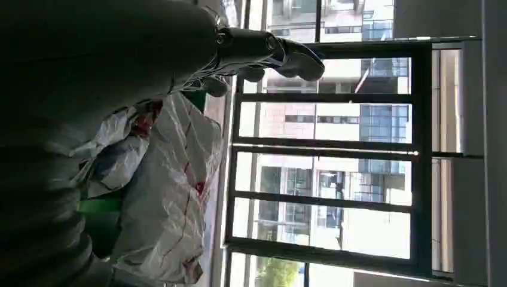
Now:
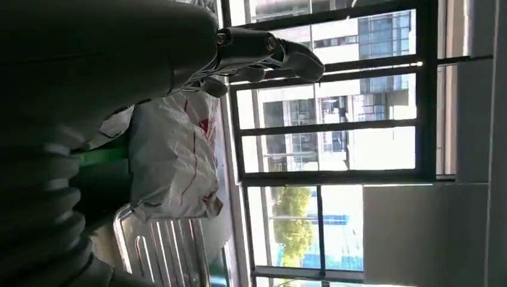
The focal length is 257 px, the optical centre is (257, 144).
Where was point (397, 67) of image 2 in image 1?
[394, 153]
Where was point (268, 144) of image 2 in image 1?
[260, 209]
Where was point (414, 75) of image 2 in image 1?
[409, 162]
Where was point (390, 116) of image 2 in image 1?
[387, 199]
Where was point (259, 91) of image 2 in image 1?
[259, 155]
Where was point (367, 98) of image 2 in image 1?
[365, 178]
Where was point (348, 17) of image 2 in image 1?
[350, 101]
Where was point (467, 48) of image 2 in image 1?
[460, 145]
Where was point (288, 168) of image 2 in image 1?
[277, 238]
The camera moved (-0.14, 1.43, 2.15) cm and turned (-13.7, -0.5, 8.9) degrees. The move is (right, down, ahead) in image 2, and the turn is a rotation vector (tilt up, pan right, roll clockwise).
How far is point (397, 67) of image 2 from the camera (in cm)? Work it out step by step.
Same point in image 1: (394, 153)
Lens distortion: small
Without the rotation = (394, 153) rotated by (13.7, 0.5, -8.9) degrees = (396, 68)
Disparity in x = 396 − 397 = -1 px, too small to triangulate
Depth ≈ 276.2 cm
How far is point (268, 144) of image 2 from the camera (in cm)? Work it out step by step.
Same point in image 1: (260, 209)
Lens distortion: small
Without the rotation = (260, 209) rotated by (13.7, 0.5, -8.9) degrees = (267, 145)
Disparity in x = 267 − 268 = -1 px, too small to triangulate
Depth ≈ 326.4 cm
